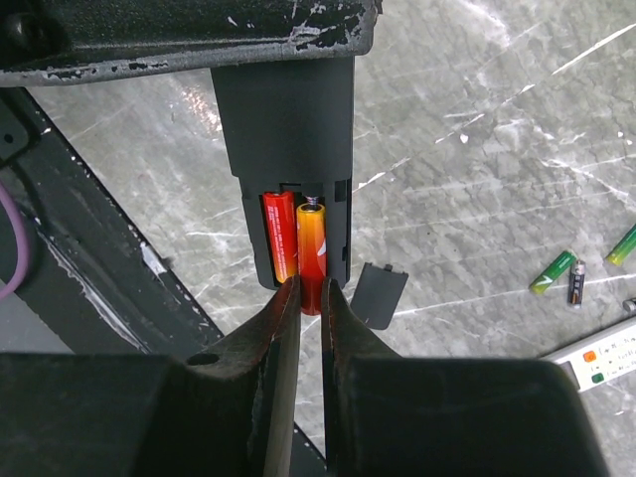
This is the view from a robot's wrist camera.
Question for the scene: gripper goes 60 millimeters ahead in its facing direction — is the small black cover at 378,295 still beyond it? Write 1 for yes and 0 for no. 1
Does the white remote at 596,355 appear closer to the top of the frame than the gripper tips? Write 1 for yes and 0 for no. 0.
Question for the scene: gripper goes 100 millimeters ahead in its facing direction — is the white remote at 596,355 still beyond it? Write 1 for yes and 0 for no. 0
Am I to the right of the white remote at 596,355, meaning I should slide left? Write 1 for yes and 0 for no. 0
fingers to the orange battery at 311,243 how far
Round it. Approx. 2 centimeters.
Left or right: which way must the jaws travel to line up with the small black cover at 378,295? Right.
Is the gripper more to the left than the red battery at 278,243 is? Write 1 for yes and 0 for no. 0
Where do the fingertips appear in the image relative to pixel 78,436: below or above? Above.
